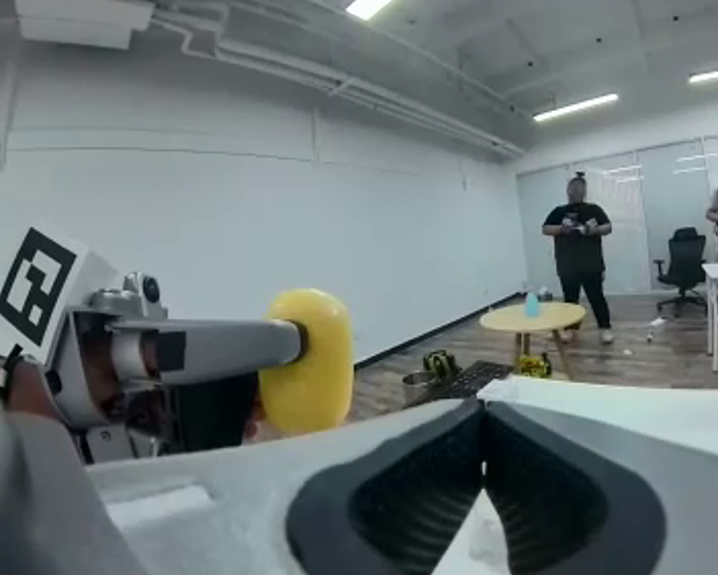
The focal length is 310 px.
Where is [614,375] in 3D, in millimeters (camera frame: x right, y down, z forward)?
(1802, 738, 1711)

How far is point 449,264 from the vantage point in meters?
3.96

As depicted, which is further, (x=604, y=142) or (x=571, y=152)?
(x=571, y=152)

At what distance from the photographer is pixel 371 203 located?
10.942ft

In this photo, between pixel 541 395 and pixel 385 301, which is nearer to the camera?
pixel 541 395

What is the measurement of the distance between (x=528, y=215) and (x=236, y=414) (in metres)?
5.54

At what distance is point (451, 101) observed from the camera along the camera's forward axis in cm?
366.6

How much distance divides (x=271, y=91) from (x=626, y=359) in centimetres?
400.6

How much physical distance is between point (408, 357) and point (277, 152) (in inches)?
93.80

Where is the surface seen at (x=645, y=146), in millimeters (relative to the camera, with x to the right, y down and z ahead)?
(4048, -2097, 2853)

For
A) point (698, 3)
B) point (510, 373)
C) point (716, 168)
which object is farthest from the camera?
point (716, 168)

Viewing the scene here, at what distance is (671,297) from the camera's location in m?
2.67

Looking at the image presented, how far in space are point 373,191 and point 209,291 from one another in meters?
1.88

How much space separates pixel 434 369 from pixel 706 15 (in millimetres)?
5153

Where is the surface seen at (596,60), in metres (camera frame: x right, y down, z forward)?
(2.857, -3.054, 2.527)

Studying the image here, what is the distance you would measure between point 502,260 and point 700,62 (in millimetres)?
4574

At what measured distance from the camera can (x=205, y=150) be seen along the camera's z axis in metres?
2.47

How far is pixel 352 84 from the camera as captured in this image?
254.5 cm

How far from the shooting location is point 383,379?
2.85 metres

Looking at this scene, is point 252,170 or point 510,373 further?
point 252,170

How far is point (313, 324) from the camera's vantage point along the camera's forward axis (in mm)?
199

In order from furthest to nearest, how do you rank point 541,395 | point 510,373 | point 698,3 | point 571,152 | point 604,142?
point 571,152, point 604,142, point 698,3, point 510,373, point 541,395

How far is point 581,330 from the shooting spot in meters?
2.73
